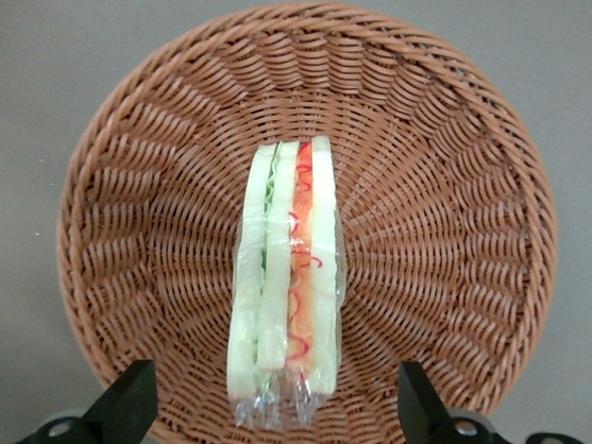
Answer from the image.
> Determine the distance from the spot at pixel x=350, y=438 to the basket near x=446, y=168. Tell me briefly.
0.193 m
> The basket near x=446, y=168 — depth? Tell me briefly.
Estimated at 0.273 m.
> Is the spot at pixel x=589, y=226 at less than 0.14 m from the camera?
No.
